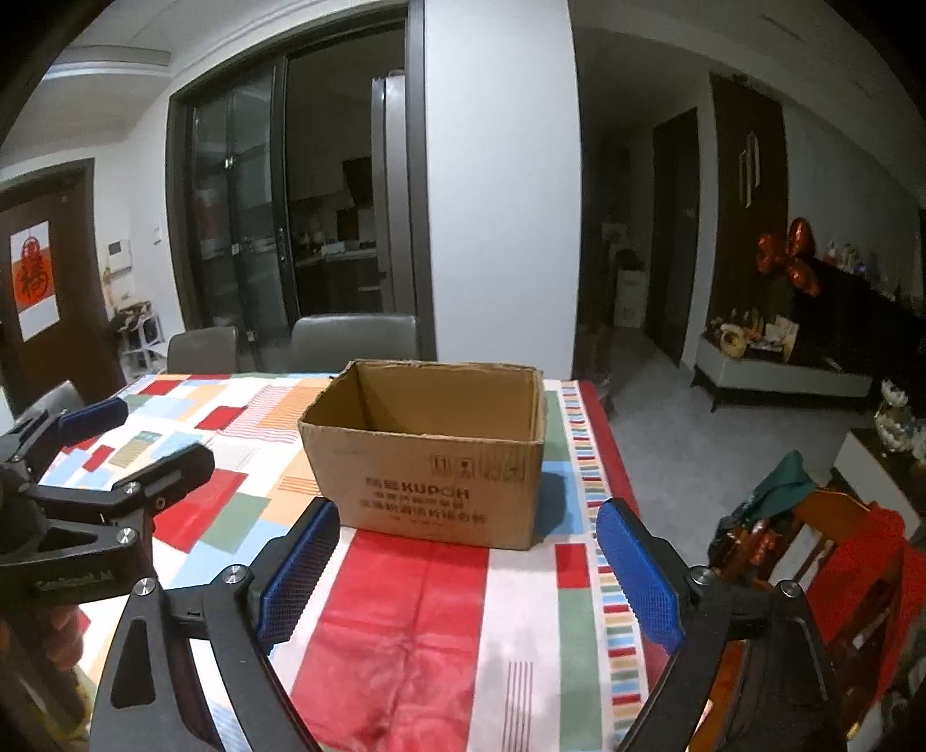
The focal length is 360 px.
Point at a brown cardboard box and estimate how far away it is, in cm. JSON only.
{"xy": [419, 450], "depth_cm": 30.1}
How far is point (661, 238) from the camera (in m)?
2.668
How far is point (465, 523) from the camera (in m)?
0.342
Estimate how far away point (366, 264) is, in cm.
326.8
